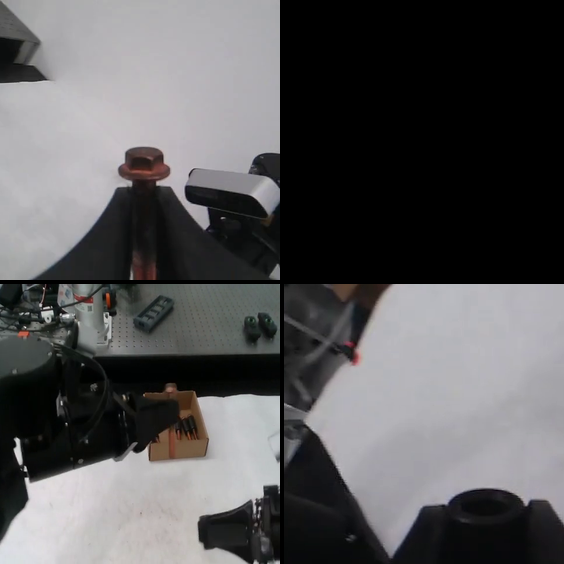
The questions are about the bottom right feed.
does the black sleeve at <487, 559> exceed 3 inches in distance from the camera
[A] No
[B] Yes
[B] Yes
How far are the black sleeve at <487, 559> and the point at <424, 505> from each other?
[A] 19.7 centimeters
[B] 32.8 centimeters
[B] 32.8 centimeters
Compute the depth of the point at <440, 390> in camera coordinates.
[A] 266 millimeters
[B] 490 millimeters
[B] 490 millimeters
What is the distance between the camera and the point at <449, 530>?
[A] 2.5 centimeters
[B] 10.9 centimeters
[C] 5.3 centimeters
[B] 10.9 centimeters
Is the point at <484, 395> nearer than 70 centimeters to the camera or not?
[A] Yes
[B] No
[A] Yes
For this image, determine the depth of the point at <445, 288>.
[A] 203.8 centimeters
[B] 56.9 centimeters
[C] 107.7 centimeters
[B] 56.9 centimeters
